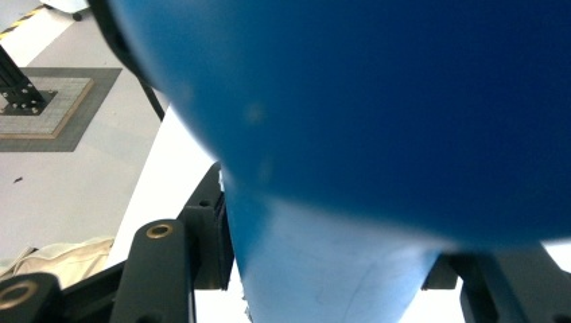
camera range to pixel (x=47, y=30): 1.579 meters
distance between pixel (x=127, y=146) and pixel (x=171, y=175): 0.941 meters
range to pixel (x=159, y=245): 0.065 meters
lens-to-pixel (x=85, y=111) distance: 1.215 meters
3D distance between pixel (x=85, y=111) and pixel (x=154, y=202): 1.212 meters
